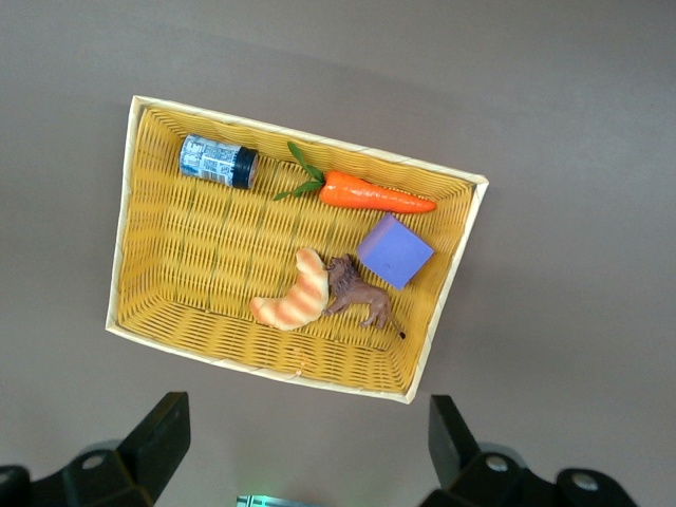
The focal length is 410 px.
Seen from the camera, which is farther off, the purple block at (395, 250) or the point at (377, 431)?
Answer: The point at (377, 431)
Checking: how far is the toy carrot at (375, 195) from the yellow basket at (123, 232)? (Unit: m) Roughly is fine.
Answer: 0.29 metres
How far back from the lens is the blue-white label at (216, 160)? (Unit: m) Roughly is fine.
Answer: 0.45 metres
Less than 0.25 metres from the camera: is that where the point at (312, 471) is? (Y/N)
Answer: N
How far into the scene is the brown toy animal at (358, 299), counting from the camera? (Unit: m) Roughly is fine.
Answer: 0.51 metres
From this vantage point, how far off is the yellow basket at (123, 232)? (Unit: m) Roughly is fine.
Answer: 0.46 metres
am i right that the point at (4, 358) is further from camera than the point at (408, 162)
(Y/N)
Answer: Y
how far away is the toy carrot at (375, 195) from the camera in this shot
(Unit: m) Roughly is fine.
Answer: 0.48 metres
